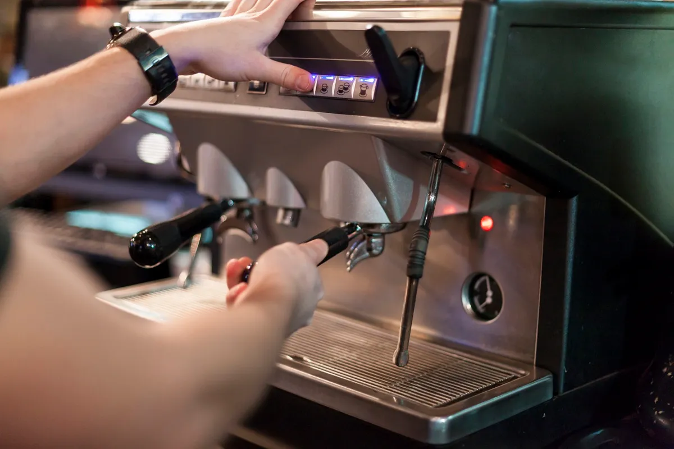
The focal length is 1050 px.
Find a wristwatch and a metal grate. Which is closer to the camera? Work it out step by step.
Wristwatch: at (147, 58), depth ~ 107.8 cm
Metal grate: at (346, 348), depth ~ 125.7 cm
Depths: 107.8 < 125.7
Answer: wristwatch
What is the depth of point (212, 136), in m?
1.312
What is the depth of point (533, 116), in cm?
103.5
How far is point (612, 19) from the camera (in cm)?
108.4
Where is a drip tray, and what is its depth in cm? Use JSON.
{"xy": [370, 368], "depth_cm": 118.4}
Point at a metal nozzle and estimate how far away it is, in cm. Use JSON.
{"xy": [419, 259], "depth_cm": 109.6}
